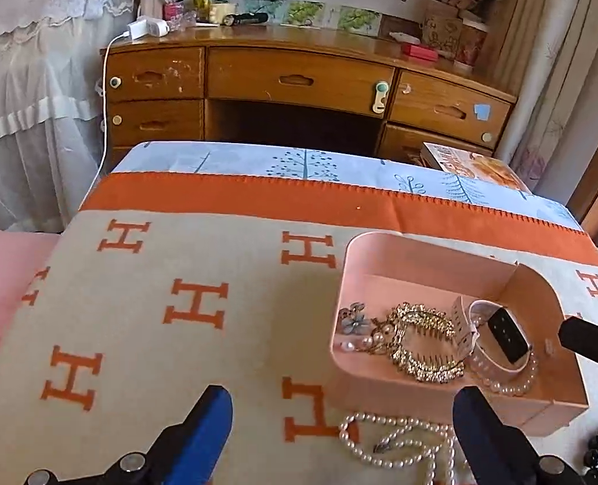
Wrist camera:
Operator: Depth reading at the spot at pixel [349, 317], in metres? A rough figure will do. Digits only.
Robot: 0.24
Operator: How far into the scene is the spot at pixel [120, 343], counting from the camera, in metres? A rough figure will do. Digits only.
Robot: 0.22
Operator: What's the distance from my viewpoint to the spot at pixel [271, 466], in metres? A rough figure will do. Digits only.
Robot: 0.17
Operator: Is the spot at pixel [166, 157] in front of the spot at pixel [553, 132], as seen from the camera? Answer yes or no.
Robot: Yes
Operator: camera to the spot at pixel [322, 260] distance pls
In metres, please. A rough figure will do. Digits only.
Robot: 0.30
